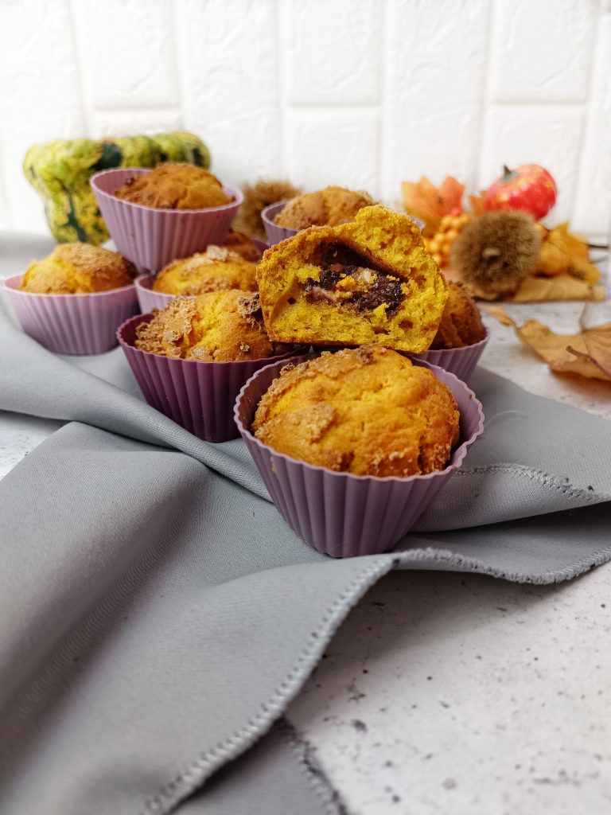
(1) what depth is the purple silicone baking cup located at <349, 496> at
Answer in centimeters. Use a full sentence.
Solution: Relative to the camera, the purple silicone baking cup located at <349, 496> sits at a depth of 30.1 centimeters.
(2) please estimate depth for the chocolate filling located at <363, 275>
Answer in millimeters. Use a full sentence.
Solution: The chocolate filling located at <363, 275> lies at roughly 339 millimeters from the camera.
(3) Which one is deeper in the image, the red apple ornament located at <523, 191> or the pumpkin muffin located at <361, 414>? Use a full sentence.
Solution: Depth comparison of the pumpkin muffin located at <361, 414> and the red apple ornament located at <523, 191>: the farther is the red apple ornament.
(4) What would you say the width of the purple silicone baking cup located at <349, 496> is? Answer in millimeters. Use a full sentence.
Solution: A grasp on the purple silicone baking cup located at <349, 496> requires a jaw opening of about 58 millimeters.
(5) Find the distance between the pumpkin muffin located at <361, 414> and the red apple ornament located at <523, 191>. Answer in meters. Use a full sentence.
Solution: The red apple ornament located at <523, 191> lies at a distance from the pumpkin muffin located at <361, 414> of about 0.269 meters.
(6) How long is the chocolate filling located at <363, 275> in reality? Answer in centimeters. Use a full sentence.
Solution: Measured along its longest side, the chocolate filling located at <363, 275> is about 3.2 centimeters.
